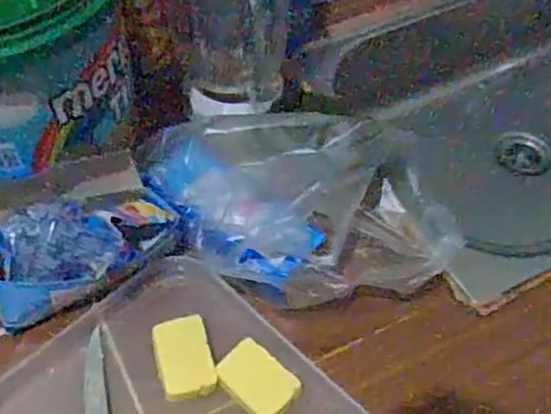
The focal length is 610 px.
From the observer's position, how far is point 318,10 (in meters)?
0.79

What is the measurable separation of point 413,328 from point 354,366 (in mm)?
67

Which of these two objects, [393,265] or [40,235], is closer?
[40,235]

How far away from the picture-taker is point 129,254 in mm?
533

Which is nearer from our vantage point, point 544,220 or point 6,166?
point 6,166

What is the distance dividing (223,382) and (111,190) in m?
0.20

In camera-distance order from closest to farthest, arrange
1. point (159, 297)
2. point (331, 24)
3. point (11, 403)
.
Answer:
point (11, 403), point (159, 297), point (331, 24)

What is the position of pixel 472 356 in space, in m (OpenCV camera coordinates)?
(0.180, 0.136, 0.550)

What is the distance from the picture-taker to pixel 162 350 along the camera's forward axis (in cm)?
51.6

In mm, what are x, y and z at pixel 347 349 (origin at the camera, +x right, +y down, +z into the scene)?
(66, 130, 552)

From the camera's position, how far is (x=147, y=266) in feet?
1.83

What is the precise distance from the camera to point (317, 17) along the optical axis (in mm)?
793

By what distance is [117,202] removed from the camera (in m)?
0.55

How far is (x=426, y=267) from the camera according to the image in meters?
0.53

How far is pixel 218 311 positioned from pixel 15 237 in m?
0.18

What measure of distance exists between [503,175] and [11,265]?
0.68 m

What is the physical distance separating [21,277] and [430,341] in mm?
363

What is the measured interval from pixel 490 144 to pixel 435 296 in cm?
40.5

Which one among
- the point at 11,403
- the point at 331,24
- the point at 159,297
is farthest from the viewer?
the point at 331,24

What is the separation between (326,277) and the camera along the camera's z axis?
1.685 ft

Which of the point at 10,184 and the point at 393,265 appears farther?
the point at 393,265

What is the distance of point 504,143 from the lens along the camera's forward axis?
89.7 centimetres

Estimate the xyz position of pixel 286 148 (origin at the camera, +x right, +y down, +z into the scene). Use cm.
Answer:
(1.0, -5.4, 57.8)
